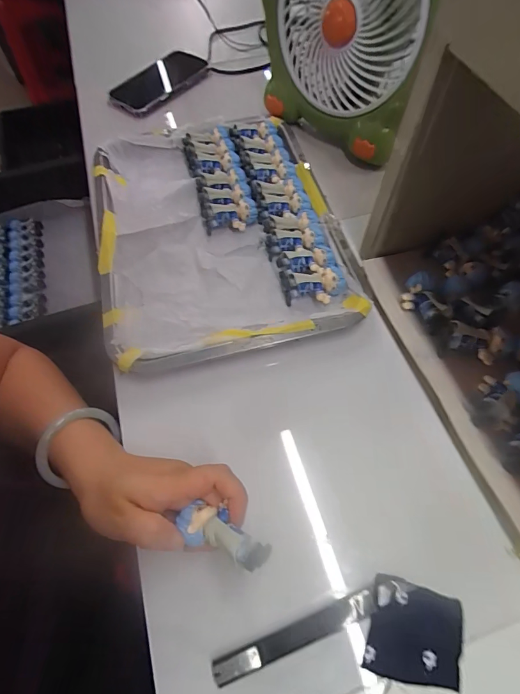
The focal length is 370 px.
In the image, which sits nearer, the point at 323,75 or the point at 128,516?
the point at 128,516

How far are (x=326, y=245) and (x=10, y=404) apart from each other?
33.0cm

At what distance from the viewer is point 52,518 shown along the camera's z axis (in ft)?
1.37

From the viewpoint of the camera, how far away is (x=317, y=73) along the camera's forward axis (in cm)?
48.7

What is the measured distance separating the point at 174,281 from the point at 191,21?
0.52m

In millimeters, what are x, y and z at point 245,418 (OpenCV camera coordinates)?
(-13, 66, 347)

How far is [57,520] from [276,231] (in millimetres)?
399

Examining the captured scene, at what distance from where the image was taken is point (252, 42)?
0.62 m

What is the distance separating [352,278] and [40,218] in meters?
0.74

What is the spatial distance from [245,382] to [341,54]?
0.37 metres

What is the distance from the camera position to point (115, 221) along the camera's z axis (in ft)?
1.34

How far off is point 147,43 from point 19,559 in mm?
885

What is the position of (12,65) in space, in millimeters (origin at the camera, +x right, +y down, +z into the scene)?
(-1129, -1283, 1676)

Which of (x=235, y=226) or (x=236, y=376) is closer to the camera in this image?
(x=236, y=376)

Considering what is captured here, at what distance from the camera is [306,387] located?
1.158 ft

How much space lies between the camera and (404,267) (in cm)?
39.7

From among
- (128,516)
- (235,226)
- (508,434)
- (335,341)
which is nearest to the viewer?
(128,516)

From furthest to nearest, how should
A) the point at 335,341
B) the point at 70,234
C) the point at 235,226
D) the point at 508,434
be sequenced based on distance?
the point at 70,234
the point at 235,226
the point at 335,341
the point at 508,434

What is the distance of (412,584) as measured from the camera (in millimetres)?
271

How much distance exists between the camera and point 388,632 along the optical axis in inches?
10.25

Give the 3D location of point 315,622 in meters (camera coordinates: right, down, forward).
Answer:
(0.038, 0.191, 0.262)

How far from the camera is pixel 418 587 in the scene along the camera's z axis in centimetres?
27.1

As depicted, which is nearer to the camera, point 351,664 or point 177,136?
point 351,664
